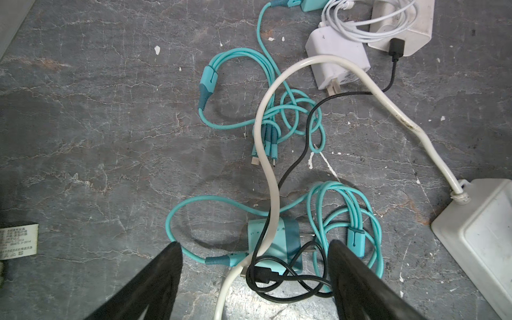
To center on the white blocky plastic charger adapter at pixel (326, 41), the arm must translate right.
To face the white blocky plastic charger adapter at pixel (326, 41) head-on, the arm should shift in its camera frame up.
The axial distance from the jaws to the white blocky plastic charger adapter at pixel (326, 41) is 15.0 cm.
